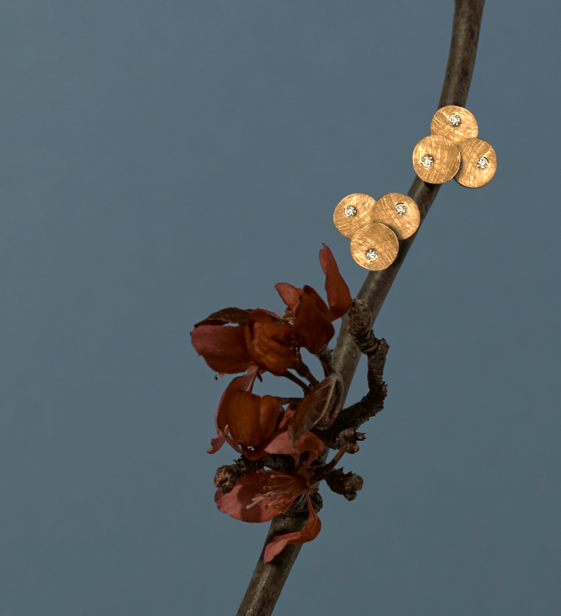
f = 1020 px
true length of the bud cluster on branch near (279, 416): 1.6 in
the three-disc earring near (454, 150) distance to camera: 6.3 in
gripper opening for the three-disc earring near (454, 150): 0.5 in
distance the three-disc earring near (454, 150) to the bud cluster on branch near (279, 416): 2.2 in
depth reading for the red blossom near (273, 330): 4.9 in
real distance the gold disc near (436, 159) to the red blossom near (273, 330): 2.0 in
